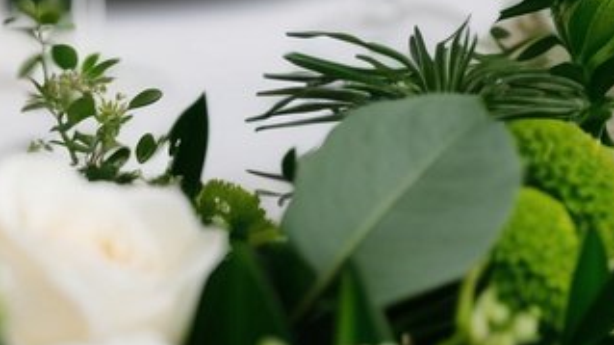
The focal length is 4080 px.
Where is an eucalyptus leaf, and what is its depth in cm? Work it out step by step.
Location: (405, 193)
Opposite edges: (293, 245), (512, 143)
Size in the image = √((512 - 293)² + (245 - 143)²) = 242 px
Real size ≈ 6.8 cm
Distance = focal length × real size / size in the image = 4080 × 6.8 / 242 = 114.6 cm
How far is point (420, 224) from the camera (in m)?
1.152
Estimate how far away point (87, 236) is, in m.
1.122
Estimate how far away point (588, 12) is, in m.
1.288
